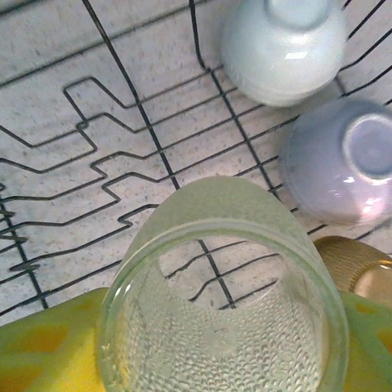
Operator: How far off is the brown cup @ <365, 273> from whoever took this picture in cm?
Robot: Roughly 20.0 cm from the viewpoint.
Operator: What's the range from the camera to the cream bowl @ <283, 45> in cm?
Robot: 24.5 cm from the camera.
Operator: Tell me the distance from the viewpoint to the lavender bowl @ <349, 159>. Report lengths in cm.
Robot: About 22.2 cm from the camera.
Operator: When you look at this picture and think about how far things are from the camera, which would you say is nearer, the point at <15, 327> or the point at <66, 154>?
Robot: The point at <15, 327> is closest.
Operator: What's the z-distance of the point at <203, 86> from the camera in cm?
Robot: The camera is 32.5 cm from the point at <203, 86>.
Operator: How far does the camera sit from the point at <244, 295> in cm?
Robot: It's 30.1 cm away.
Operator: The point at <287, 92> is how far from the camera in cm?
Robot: Close to 27.2 cm.
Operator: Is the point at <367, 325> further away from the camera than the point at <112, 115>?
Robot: No.
